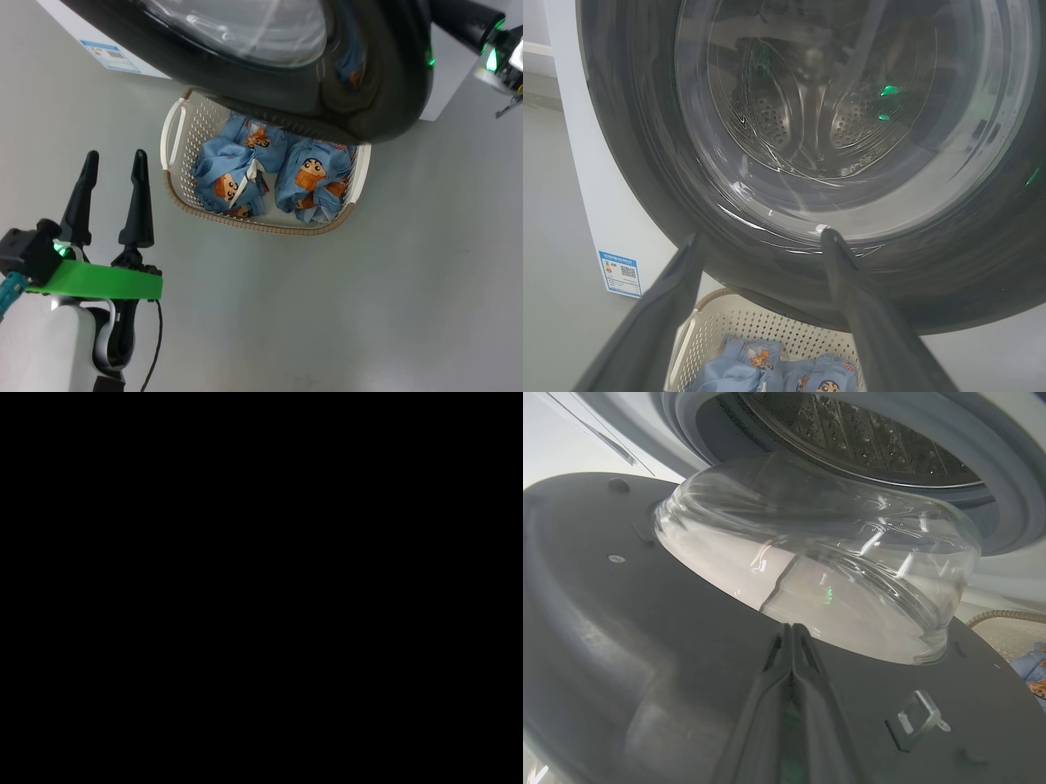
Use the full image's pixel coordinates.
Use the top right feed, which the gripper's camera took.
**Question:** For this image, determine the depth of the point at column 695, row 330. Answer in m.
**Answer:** 0.388 m

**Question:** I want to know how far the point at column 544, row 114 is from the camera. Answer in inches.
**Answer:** 43.1 in

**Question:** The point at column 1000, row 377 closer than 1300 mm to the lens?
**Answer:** yes

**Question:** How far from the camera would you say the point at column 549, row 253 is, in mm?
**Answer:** 556 mm

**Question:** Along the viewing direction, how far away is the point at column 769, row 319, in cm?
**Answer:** 46.3 cm

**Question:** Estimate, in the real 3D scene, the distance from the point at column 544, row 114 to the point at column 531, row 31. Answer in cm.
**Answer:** 33.9 cm

